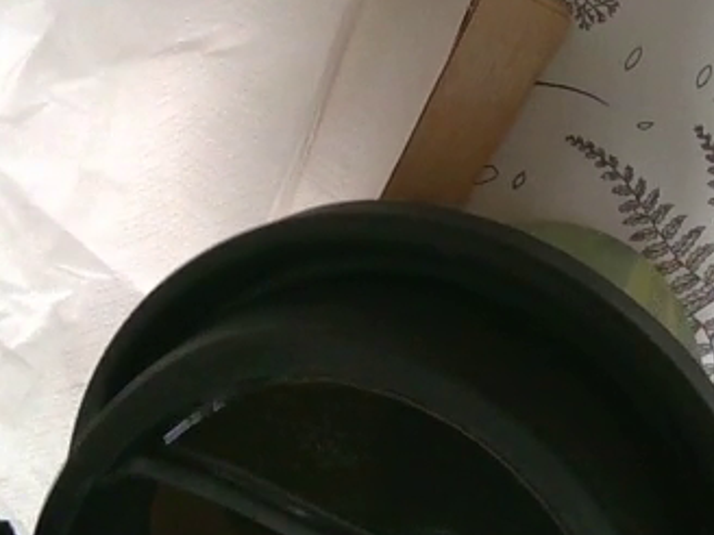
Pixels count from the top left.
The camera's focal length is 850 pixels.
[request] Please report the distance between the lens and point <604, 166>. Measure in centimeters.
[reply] 18.7
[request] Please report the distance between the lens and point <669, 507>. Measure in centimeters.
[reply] 8.1
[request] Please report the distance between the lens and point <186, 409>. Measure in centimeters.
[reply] 9.1
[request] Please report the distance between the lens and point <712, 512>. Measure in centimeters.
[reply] 8.3
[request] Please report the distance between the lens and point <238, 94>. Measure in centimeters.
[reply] 17.8
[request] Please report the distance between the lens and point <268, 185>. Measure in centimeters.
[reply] 17.8
